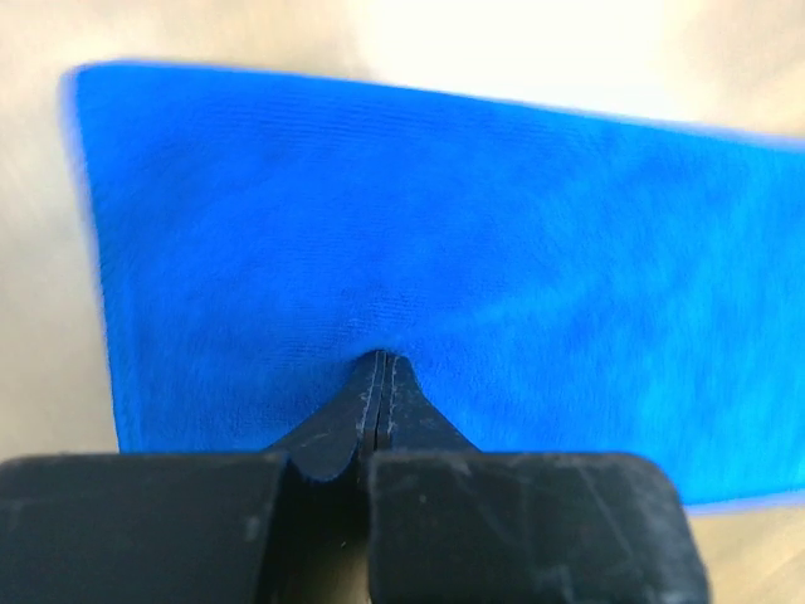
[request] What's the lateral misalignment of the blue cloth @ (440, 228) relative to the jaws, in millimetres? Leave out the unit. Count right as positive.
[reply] 16
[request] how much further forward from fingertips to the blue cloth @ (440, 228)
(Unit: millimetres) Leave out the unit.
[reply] 22
